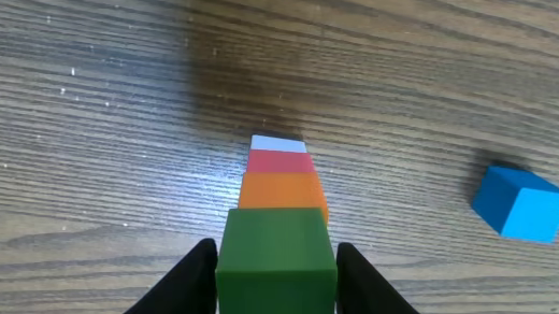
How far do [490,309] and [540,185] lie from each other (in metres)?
0.095

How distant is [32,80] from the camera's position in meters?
0.159

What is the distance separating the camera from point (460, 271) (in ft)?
0.674

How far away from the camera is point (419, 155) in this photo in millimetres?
179

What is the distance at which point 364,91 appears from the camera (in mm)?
167

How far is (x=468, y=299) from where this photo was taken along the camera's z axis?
0.698ft

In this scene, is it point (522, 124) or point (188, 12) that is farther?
point (522, 124)

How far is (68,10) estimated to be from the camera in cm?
15.0

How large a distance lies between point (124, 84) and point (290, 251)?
123 millimetres

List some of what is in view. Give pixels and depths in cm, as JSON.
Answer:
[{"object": "table", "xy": [92, 116], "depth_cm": 16.6}, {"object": "blue cube", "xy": [521, 204], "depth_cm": 16.1}, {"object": "green cube", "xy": [275, 247], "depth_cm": 8.3}]

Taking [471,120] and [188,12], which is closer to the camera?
[188,12]

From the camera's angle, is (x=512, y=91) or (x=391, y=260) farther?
(x=391, y=260)

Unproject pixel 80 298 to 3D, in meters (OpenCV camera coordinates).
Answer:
(-0.116, 0.082, 0.202)

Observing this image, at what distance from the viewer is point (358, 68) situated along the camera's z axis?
16.3 cm

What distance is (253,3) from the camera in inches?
5.99

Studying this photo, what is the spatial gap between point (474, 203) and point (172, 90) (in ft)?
0.542

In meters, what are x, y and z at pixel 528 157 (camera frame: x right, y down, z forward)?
(0.128, 0.000, 0.182)

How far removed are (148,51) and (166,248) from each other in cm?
10.5
